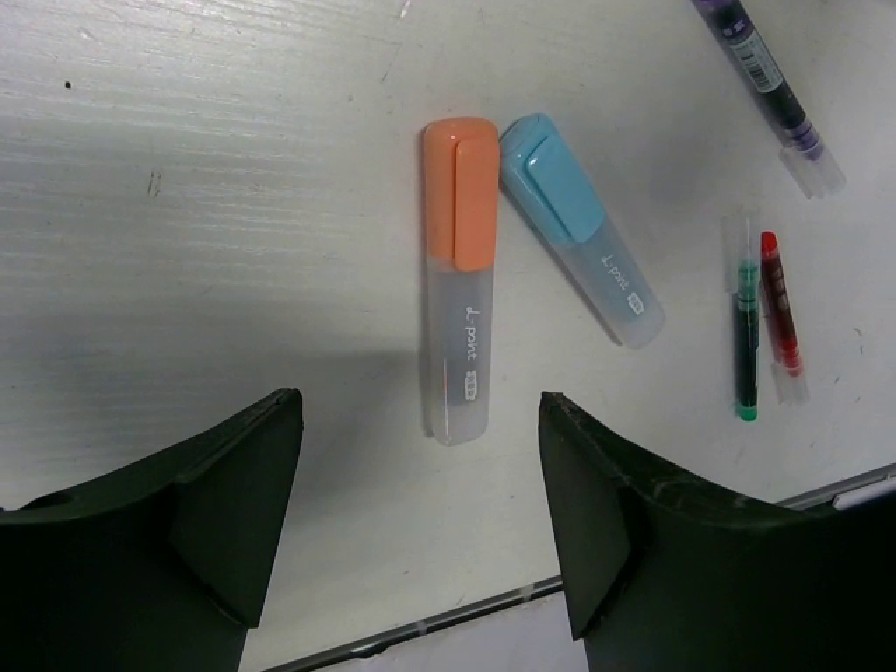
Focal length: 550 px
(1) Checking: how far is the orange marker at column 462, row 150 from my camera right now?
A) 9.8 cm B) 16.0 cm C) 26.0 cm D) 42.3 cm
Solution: B) 16.0 cm
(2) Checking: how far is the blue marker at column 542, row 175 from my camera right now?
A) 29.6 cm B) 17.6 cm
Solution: B) 17.6 cm
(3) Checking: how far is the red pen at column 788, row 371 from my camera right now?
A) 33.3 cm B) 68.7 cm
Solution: A) 33.3 cm
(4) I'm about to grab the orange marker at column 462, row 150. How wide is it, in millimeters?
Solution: 22 mm
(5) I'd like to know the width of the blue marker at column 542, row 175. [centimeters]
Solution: 2.2 cm
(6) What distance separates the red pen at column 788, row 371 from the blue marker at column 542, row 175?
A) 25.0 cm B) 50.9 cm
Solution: A) 25.0 cm
